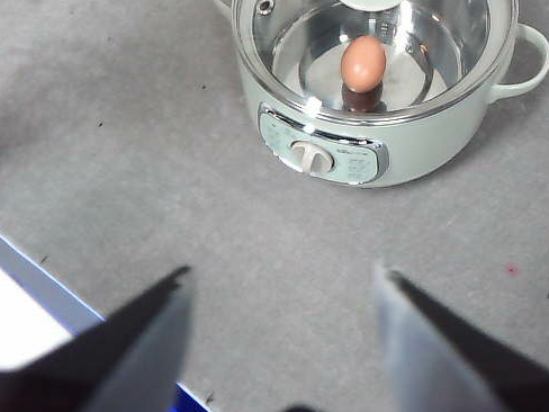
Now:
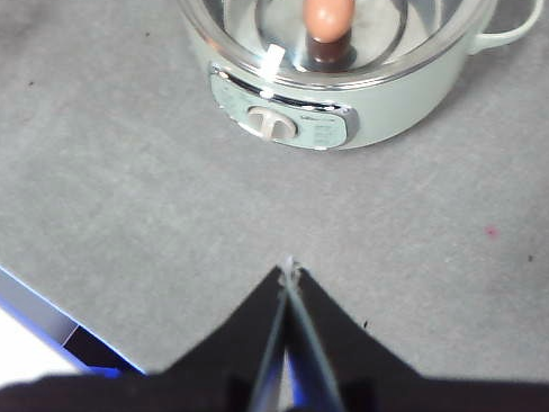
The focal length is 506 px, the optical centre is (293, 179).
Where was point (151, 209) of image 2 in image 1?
[197, 236]
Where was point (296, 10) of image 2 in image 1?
[335, 68]
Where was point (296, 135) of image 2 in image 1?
[332, 168]
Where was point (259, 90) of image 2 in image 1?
[302, 125]
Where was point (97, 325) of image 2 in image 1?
hidden
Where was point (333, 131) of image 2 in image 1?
[365, 165]
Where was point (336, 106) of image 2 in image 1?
[369, 141]
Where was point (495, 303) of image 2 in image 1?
[516, 336]
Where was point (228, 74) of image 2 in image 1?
[276, 112]
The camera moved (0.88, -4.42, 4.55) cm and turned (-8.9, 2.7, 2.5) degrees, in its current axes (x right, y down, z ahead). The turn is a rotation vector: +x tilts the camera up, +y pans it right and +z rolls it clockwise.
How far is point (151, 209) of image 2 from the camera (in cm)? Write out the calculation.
In image 1: (197, 236)
Lens distortion: small
Without the rotation = (197, 236) rotated by (8.9, -2.7, -2.5) degrees = (174, 162)
Parallax in y = 162 − 209 = -47 px
Pixels from centre = 162 − 179 = -17 px
Depth = (focal length × move down − pixels from centre × move ahead) ÷ parallax = (506 × (-4.42) − (-17) × 4.55) ÷ (-47) = (-2236.52 − (-77.35)) ÷ (-47) = -2159.17 ÷ (-47) = 45.9 cm
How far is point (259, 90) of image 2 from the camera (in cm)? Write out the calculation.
In image 1: (302, 125)
Lens distortion: small
Without the rotation = (302, 125) rotated by (8.9, -2.7, -2.5) degrees = (274, 44)
Parallax in y = 44 − 90 = -46 px
Pixels from centre = 44 − 179 = -135 px
Depth = (focal length × move down − pixels from centre × move ahead) ÷ parallax = (506 × (-4.42) − (-135) × 4.55) ÷ (-46) = (-2236.52 − (-614.25)) ÷ (-46) = -1622.27 ÷ (-46) = 35.3 cm
